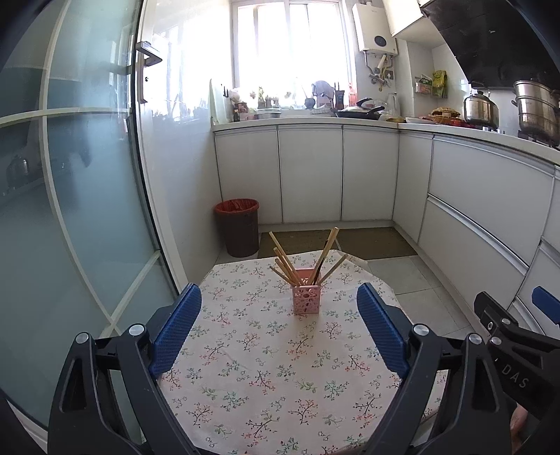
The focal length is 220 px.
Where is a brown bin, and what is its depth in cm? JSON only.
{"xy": [236, 215], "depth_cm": 113.8}
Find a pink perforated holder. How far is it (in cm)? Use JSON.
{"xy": [306, 296], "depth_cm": 50.9}
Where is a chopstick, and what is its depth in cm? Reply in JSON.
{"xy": [323, 278], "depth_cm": 47.1}
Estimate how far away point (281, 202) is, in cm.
141.3
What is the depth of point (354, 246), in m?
1.30
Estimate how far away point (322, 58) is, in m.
1.49
